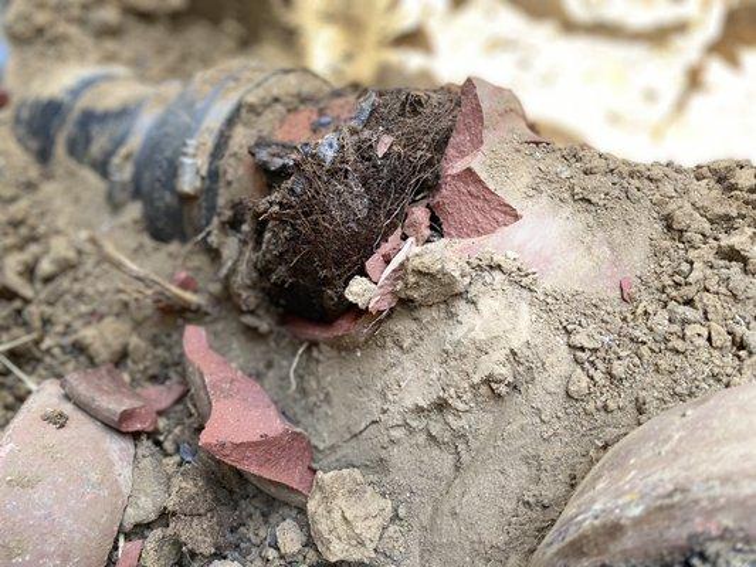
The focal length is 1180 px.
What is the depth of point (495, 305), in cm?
69.2
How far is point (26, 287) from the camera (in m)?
0.91
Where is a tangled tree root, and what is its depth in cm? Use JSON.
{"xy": [346, 196], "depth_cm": 71.5}
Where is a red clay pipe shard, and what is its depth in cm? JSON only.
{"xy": [246, 424], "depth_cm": 70.7}
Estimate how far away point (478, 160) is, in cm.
73.7
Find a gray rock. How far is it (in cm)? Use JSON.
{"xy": [146, 488], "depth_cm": 72.1}
